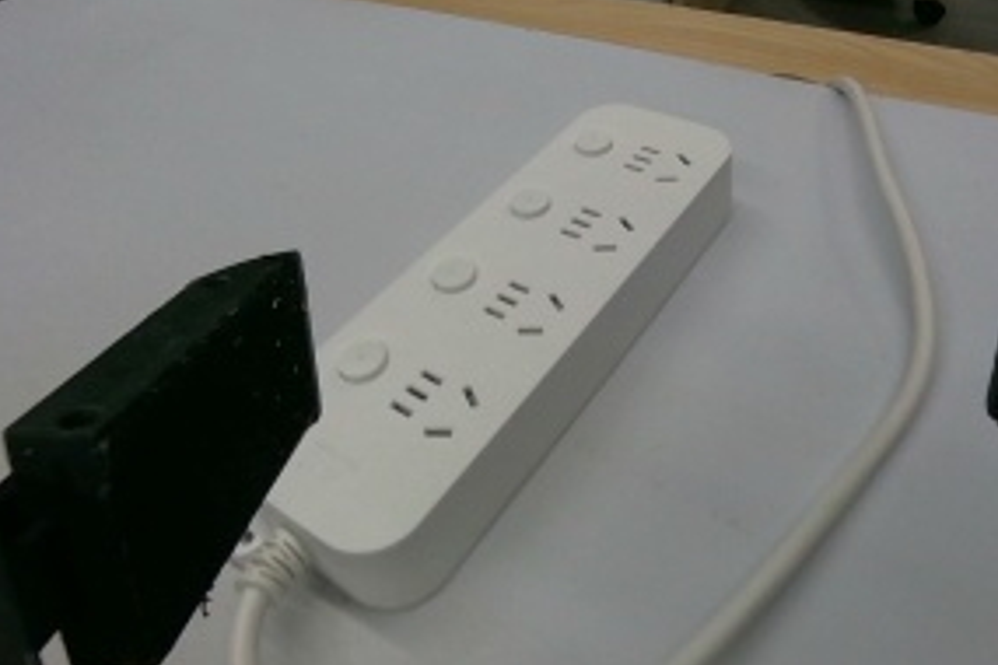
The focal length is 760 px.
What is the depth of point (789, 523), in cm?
21.3
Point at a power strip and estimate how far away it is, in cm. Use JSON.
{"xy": [463, 365], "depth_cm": 22.5}
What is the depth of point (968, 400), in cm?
23.8
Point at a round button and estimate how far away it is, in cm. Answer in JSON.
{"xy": [365, 355], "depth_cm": 23.0}
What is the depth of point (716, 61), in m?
0.459
